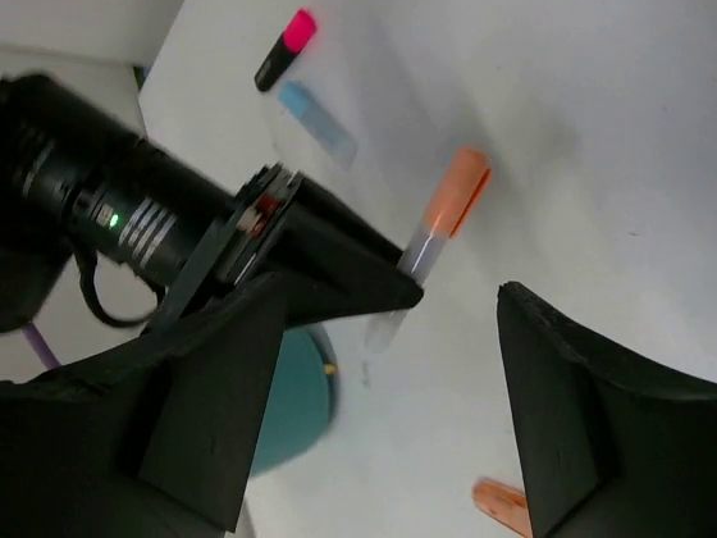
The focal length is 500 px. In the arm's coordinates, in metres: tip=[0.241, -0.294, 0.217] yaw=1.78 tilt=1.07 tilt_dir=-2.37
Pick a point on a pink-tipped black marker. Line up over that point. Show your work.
Pink-tipped black marker: at (284, 49)
Going straight down, the gripper lands at: (640, 254)
Offset right in the picture ≈ -0.336 m
Offset up in the picture ≈ 0.185 m
Picture right, in the arm's axes = (cos(yaw), sin(yaw)) = (cos(1.78), sin(1.78)) = (-0.208, 0.978)
Picture up, in the arm's axes = (-sin(yaw), cos(yaw)) = (-0.978, -0.208)
Move = offset right · picture right + offset up · picture up = -0.336 · (-0.208, 0.978) + 0.185 · (-0.978, -0.208) = (-0.111, -0.367) m
Goal = tip + move = (0.241, -0.294) + (-0.111, -0.367) = (0.130, -0.661) m
Length of the move = √((-0.111)² + (-0.367)²) = 0.383 m
Lined up already (within 0.02 m)? 0.383 ≥ 0.02, so no
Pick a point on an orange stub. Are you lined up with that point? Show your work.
Orange stub: at (502, 506)
Going straight down, the gripper lands at: (640, 254)
Offset right in the picture ≈ -0.087 m
Offset up in the picture ≈ -0.187 m
Picture right, in the arm's axes = (cos(yaw), sin(yaw)) = (cos(1.78), sin(1.78)) = (-0.208, 0.978)
Picture up, in the arm's axes = (-sin(yaw), cos(yaw)) = (-0.978, -0.208)
Move = offset right · picture right + offset up · picture up = -0.087 · (-0.208, 0.978) + (-0.187) · (-0.978, -0.208) = (0.201, -0.046) m
Goal = tip + move = (0.241, -0.294) + (0.201, -0.046) = (0.442, -0.340) m
Length of the move = √(0.201² + (-0.046)²) = 0.206 m
Lined up (within 0.02 m)? 0.206 ≥ 0.02, so no
